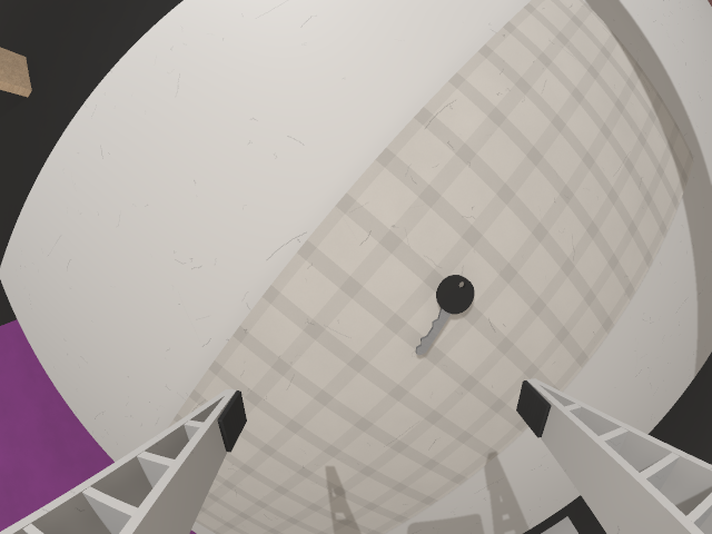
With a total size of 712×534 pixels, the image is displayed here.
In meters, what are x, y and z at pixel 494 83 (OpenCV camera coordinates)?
(0.084, -0.110, 0.150)

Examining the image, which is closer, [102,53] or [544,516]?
[544,516]

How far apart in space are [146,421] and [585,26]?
47.5 cm

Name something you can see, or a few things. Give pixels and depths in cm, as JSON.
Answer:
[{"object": "key", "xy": [448, 305], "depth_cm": 16.8}]

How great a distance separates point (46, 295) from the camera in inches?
6.93

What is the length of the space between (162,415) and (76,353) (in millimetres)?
103

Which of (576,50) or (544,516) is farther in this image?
(544,516)

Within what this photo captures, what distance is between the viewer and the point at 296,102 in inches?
6.15

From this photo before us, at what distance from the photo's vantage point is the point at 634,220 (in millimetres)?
162

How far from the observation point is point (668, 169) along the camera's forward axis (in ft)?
0.505

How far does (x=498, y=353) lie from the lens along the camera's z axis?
17.6cm

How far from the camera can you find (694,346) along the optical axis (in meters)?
0.183

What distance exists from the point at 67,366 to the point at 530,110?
424 mm

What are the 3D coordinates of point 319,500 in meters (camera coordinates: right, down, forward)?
(-0.029, 0.188, 0.198)

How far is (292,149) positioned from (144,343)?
0.552ft

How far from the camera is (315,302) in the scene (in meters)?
0.171

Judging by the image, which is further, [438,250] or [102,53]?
[102,53]

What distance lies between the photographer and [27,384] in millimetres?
237
